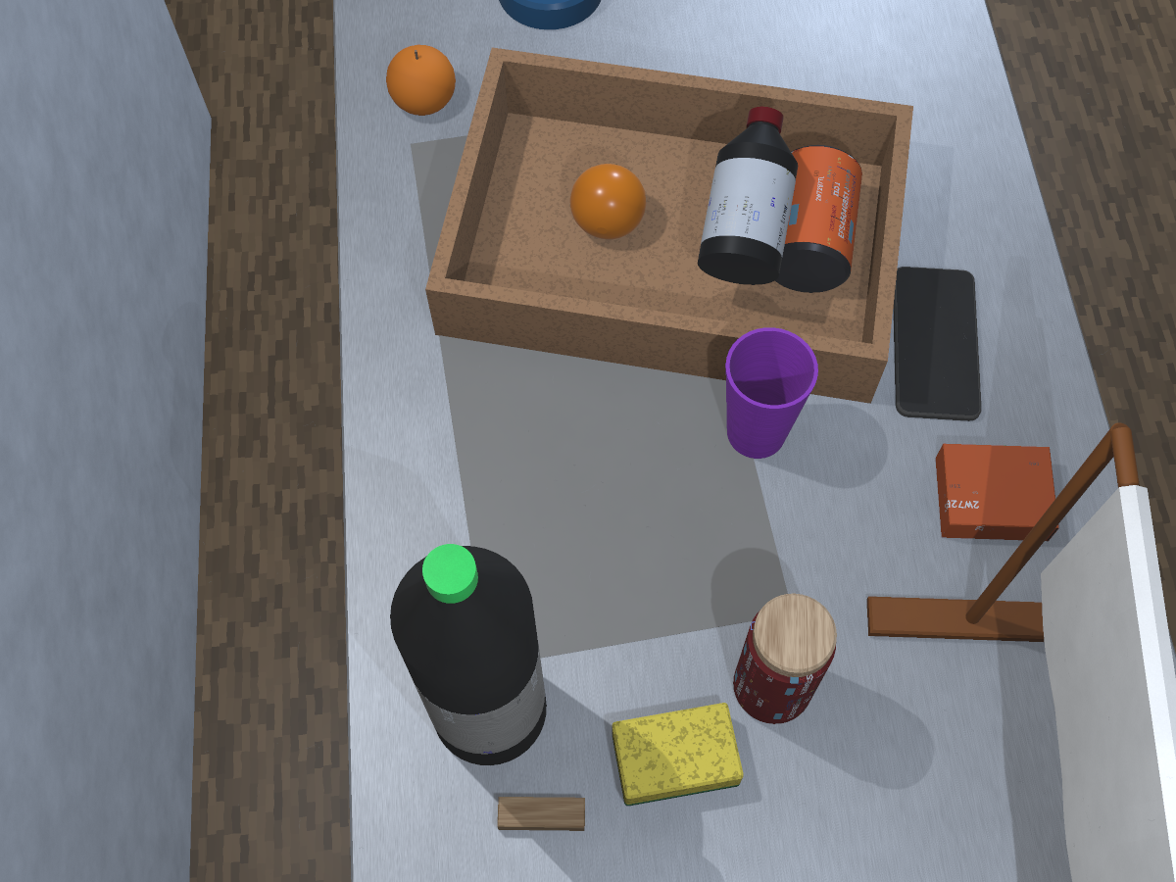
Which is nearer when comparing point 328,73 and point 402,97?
point 402,97

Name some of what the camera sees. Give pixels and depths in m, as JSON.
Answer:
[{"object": "block", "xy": [541, 813], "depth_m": 0.993}, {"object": "phone", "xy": [936, 344], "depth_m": 1.167}]

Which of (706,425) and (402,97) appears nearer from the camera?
(706,425)

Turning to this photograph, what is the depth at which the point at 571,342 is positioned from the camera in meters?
1.152

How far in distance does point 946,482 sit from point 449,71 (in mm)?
584

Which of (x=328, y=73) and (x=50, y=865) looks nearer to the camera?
(x=50, y=865)

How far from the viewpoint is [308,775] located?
1692mm

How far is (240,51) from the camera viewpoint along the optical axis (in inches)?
86.29

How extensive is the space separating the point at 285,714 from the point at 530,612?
3.257 feet

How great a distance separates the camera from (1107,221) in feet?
6.688

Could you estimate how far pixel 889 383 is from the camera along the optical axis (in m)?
1.161

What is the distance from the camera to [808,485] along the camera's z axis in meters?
1.121

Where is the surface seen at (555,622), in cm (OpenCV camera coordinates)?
(-2.6, 14.4, 107.1)

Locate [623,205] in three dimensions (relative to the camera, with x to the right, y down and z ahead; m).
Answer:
(0.031, -0.203, 1.170)

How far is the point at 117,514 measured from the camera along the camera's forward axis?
1.490 meters

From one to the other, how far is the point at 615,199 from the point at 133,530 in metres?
0.729

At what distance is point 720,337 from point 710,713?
0.989 ft

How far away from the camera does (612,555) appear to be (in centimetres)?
109.5
